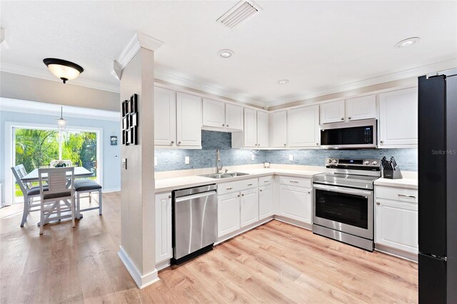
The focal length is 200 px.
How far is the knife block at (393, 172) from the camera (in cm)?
273.8
